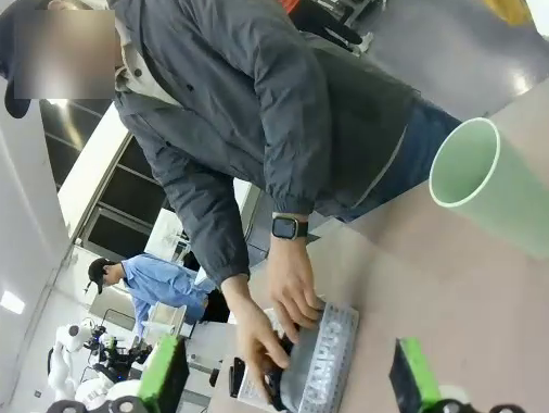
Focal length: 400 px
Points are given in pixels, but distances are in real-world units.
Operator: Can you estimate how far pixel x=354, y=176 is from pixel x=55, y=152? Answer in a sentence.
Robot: The direct distance between pixel x=55, y=152 and pixel x=354, y=176 works out to 5085 millimeters.
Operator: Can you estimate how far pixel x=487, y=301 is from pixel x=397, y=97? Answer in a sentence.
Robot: The direct distance between pixel x=397, y=97 and pixel x=487, y=301 works out to 436 millimeters.
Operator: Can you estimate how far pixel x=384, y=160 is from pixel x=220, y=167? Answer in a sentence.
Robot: The direct distance between pixel x=220, y=167 and pixel x=384, y=160 works out to 342 millimeters.
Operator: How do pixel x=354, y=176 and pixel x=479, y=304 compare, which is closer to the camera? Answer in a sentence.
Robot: Comparing pixel x=354, y=176 and pixel x=479, y=304, the smaller distance from the camera belongs to pixel x=479, y=304.
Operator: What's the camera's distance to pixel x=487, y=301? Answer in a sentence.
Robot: The distance between the lens and pixel x=487, y=301 is 429 millimeters.
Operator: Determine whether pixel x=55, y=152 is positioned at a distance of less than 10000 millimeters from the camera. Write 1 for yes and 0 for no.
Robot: 1
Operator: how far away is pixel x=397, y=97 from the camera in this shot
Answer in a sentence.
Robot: Along the camera's viewing axis, pixel x=397, y=97 is 719 millimeters out.
